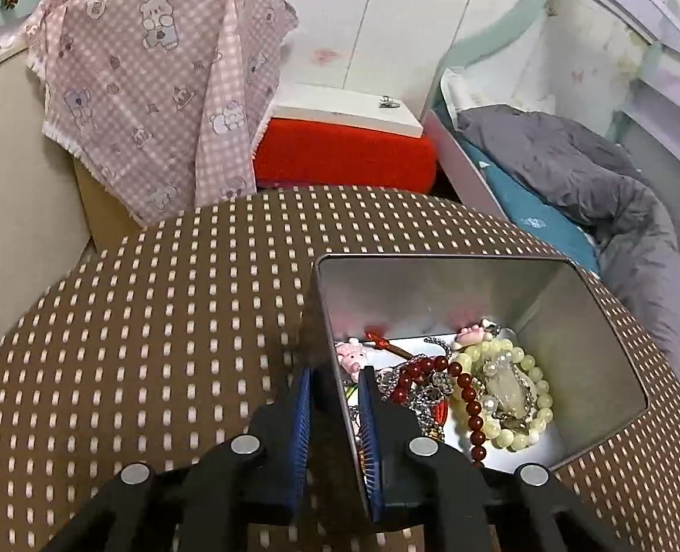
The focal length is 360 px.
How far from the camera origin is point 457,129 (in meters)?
1.234

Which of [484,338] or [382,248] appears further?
[382,248]

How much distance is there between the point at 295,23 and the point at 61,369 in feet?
4.349

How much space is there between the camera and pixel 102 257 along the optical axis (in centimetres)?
18.5

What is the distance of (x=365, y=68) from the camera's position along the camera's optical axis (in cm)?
133.6

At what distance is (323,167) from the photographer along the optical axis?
1288 mm

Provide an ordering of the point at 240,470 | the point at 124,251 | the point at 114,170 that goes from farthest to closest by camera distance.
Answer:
the point at 114,170, the point at 124,251, the point at 240,470

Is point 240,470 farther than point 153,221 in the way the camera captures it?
No

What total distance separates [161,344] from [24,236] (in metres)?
0.783

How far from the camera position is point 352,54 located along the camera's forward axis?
4.215 ft

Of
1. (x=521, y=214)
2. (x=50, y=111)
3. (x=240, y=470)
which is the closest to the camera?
(x=240, y=470)

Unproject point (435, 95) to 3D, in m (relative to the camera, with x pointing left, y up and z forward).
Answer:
(-0.413, 0.779, 1.390)

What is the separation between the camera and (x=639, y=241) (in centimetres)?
70.1

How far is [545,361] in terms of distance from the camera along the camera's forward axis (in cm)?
18.4

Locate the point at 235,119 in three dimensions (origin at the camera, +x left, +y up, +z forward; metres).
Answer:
(0.214, 0.325, 0.680)

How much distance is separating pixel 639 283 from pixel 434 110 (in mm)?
1098

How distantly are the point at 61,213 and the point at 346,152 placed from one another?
957 mm

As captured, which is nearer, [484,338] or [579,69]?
[484,338]

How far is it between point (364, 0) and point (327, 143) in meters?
0.637

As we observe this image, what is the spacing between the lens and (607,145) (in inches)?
46.77

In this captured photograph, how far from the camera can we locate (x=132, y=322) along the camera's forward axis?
0.536ft

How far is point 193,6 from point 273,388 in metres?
0.747

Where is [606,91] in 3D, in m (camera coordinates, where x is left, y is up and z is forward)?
(-1.418, 1.000, 1.348)
